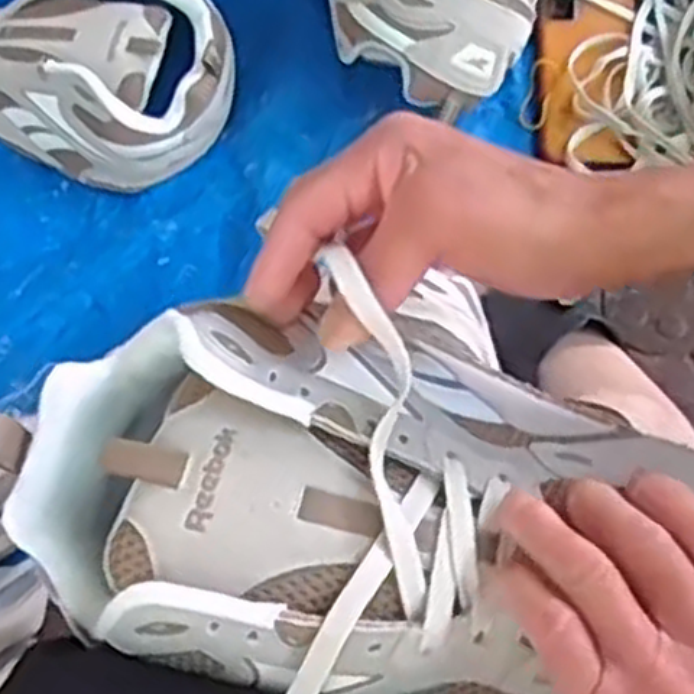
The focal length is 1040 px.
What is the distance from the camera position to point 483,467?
335mm

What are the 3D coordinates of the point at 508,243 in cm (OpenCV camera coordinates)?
(4.9, -3.1, 31.3)

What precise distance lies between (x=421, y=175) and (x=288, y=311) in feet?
0.227

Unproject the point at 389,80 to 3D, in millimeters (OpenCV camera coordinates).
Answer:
(31, -193, 747)

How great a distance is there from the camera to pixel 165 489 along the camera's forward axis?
1.058 feet

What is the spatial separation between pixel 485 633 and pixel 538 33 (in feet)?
1.882

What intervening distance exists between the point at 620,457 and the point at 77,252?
1.680 feet

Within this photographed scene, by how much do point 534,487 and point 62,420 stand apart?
0.163 m

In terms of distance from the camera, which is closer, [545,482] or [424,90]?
[545,482]

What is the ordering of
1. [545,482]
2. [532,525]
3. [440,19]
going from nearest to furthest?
1. [532,525]
2. [545,482]
3. [440,19]

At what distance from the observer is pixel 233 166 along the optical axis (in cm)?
76.6

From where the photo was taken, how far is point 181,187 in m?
0.769

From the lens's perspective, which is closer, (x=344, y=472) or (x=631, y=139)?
(x=344, y=472)

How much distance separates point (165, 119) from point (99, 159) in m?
0.063

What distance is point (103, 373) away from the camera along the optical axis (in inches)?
14.58

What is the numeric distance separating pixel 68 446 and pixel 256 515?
86 mm

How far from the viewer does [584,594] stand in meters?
0.281

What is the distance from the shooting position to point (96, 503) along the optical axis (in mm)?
368

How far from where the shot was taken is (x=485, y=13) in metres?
0.674

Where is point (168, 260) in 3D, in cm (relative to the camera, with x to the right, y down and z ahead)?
(-12.7, -6.2, 74.9)

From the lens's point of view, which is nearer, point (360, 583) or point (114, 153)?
point (360, 583)

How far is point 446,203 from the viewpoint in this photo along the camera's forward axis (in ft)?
1.019

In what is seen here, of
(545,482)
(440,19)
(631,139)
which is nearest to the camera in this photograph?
(545,482)
